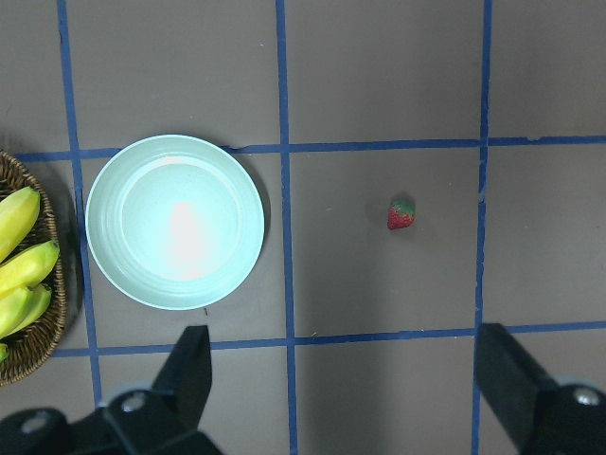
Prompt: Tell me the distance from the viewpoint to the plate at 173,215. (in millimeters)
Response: It's about 510mm away.

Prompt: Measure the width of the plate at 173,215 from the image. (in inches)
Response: About 7.7in.

